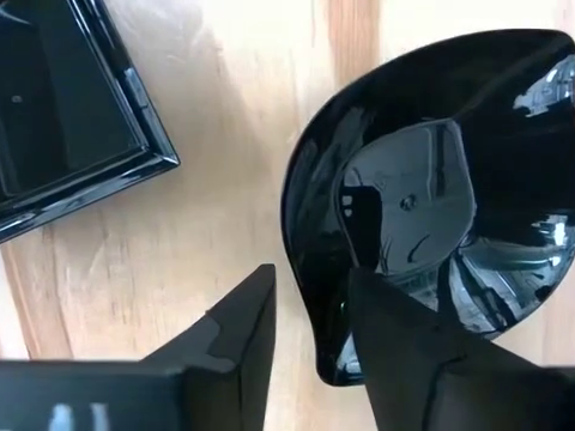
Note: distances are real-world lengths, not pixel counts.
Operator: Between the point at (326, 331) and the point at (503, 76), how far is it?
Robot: 3.6 inches
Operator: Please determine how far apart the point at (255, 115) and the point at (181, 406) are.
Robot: 3.7 inches
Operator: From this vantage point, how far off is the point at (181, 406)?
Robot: 1.4 inches
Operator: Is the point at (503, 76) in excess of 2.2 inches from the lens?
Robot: yep
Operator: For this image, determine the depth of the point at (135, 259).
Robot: 4.6 inches
